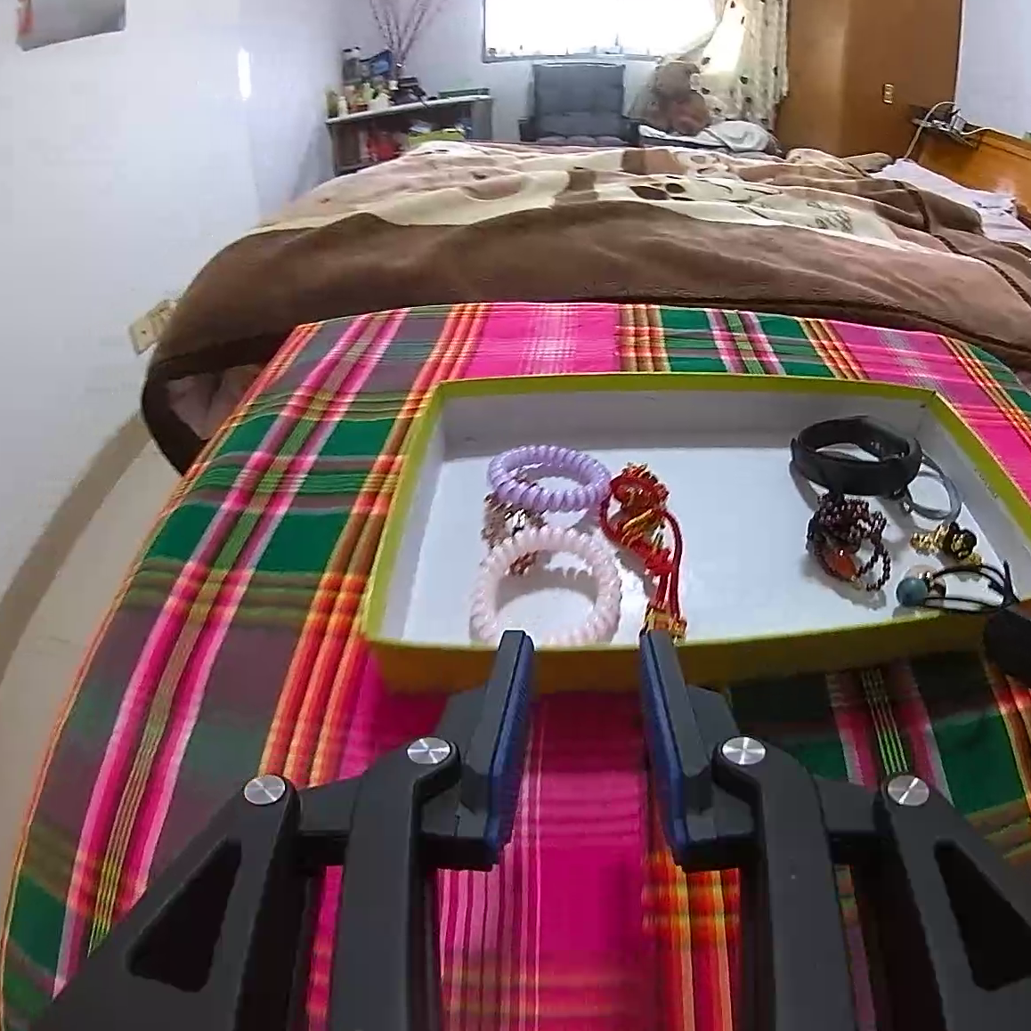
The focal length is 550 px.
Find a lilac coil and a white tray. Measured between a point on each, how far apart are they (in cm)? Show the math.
Lilac coil: pixel (550, 458), depth: about 25.3 cm
White tray: pixel (763, 611), depth: about 19.8 cm
Difference across the image: about 10.4 cm
Depth difference = 25.3 - 19.8 = 5.5 cm
Total distance = sqrt(difference across the image^2 + depth difference^2) = sqrt(10.4^2 + 5.5^2) = 11.8 cm
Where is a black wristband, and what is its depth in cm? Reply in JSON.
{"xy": [897, 462], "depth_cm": 21.3}
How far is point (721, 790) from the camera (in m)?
0.074
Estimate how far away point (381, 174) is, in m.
0.941
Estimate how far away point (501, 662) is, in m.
0.105
